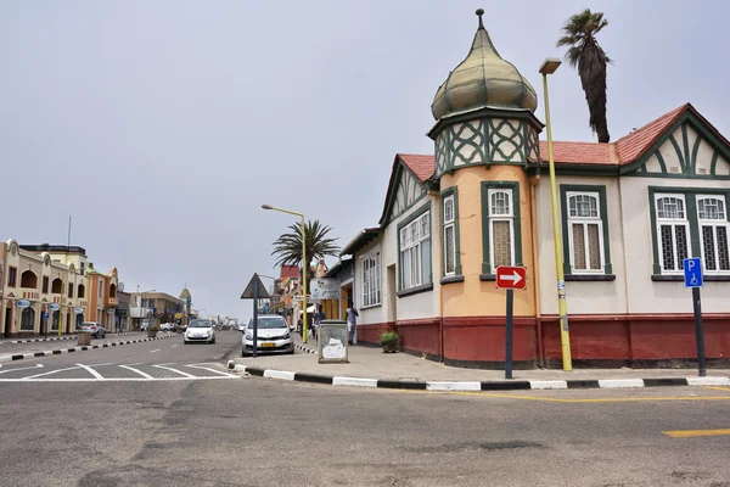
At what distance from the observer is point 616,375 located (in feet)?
41.2

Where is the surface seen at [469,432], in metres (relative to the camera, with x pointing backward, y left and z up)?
(-6.79, -1.19, -2.17)

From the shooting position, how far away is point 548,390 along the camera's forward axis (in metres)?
11.1

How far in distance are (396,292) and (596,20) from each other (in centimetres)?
1946

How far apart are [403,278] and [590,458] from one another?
13829 millimetres

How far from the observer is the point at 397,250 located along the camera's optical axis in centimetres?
2012

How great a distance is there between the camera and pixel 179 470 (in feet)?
16.8

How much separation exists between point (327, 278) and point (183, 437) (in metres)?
27.4

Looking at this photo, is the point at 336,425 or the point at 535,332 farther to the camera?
the point at 535,332

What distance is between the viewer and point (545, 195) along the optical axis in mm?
14750

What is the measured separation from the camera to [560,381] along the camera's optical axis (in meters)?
11.4

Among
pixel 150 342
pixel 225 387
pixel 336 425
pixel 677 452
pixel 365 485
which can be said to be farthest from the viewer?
pixel 150 342

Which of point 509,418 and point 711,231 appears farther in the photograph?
point 711,231

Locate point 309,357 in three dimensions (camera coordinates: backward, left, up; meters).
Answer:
(-18.62, 1.74, -3.58)

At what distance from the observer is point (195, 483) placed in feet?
15.4

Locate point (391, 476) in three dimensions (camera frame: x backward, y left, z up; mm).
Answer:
(-4965, -220, -1956)

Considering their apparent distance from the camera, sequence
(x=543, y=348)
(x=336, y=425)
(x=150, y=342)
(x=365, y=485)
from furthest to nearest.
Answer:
(x=150, y=342) → (x=543, y=348) → (x=336, y=425) → (x=365, y=485)

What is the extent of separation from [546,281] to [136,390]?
947cm

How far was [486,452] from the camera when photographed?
229 inches

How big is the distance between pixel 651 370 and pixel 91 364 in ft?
49.8

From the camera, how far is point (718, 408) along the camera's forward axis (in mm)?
8484

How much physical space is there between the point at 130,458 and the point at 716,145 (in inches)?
621

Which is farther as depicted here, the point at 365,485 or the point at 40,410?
the point at 40,410
